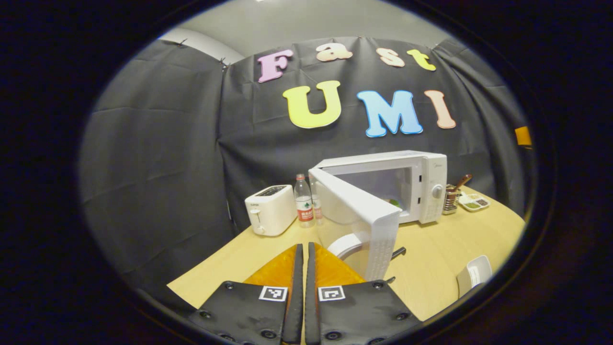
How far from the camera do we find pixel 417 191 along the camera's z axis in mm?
392

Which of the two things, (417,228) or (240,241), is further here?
(240,241)

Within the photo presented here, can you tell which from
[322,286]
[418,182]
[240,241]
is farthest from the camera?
[240,241]

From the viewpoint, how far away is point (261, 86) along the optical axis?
0.850 m

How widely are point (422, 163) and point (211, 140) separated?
3.627 ft

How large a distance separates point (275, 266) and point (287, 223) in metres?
0.543

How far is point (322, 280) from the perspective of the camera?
0.237 feet

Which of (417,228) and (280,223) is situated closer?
(417,228)

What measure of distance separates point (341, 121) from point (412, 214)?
628 millimetres

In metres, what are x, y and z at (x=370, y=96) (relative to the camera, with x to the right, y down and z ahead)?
(0.369, -0.518, 0.721)

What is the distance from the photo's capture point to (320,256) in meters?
0.107

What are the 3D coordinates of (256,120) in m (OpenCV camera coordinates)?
(-0.310, -0.382, 0.856)

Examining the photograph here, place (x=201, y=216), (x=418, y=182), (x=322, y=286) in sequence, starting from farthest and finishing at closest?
(x=201, y=216), (x=418, y=182), (x=322, y=286)

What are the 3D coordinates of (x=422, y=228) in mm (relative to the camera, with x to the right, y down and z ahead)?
(395, 204, 382)

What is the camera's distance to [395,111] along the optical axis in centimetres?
69.9

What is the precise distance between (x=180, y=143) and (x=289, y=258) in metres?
0.910

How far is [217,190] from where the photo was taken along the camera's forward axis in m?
0.850

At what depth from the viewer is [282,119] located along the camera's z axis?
32.52 inches

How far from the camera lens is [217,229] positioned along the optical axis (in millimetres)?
786

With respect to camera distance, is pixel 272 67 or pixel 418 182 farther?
pixel 272 67

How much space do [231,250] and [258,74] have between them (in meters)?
1.242

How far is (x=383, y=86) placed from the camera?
2.284 ft

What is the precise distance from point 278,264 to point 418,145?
0.927 m
